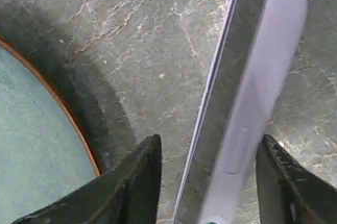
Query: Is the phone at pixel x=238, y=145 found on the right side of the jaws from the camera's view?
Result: Yes.
